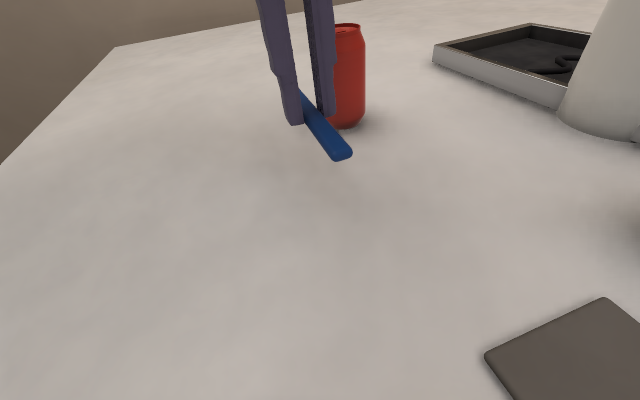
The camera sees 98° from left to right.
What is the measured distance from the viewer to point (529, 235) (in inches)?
7.52

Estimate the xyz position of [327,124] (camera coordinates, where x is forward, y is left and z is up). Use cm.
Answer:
(19.6, -0.5, 5.3)

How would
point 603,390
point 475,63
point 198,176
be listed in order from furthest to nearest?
point 475,63 > point 198,176 > point 603,390

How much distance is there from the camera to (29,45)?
97.0cm

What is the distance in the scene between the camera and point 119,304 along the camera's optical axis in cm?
18.6

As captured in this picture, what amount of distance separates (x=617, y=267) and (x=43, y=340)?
0.35m

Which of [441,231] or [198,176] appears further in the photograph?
[198,176]

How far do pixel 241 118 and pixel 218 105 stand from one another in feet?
0.24

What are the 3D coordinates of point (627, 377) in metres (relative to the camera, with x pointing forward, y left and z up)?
(0.123, -0.135, -0.078)

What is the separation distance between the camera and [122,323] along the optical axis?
0.576 feet

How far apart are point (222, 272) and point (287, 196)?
0.09 metres

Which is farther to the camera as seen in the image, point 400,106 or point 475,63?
point 475,63

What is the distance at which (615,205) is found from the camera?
0.663 ft

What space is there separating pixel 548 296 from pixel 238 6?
4.328 feet

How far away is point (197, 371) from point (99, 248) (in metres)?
0.15

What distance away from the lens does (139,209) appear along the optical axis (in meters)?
0.26

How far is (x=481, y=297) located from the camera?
0.535ft

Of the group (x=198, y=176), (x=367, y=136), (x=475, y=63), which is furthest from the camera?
(x=475, y=63)

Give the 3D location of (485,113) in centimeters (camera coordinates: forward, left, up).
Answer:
(32.0, -18.9, 9.9)

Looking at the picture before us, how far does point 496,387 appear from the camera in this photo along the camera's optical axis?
5.14 inches

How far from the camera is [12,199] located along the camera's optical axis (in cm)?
29.6

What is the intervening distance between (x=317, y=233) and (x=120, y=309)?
0.14 metres

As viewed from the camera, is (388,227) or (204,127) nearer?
(388,227)
